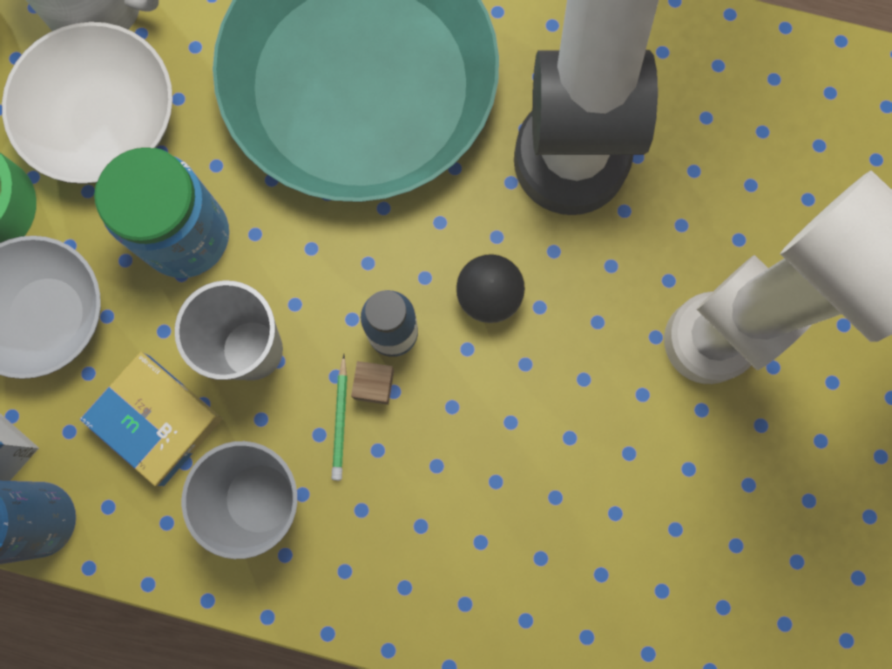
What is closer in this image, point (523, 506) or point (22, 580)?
point (523, 506)

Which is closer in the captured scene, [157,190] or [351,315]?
[157,190]

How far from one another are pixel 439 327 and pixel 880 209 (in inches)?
16.85

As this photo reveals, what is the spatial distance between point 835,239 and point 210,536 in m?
0.49

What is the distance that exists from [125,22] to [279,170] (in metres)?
0.20

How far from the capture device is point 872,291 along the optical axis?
431 mm

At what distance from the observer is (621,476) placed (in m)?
0.78

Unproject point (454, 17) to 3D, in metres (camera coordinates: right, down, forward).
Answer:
(0.007, -0.277, 0.832)

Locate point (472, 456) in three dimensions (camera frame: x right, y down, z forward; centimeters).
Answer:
(2.2, 10.1, 78.5)

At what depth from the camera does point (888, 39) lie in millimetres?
845

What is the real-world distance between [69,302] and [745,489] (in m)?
0.58

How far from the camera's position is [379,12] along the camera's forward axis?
0.84 m

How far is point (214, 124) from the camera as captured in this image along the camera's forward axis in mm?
833

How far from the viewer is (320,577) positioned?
76.9 centimetres

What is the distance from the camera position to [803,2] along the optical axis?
153.1 cm

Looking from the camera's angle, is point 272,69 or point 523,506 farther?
point 272,69

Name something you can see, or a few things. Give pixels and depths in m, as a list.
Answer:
- bowl (85, 100): 0.832 m

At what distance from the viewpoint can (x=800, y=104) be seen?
2.738 ft
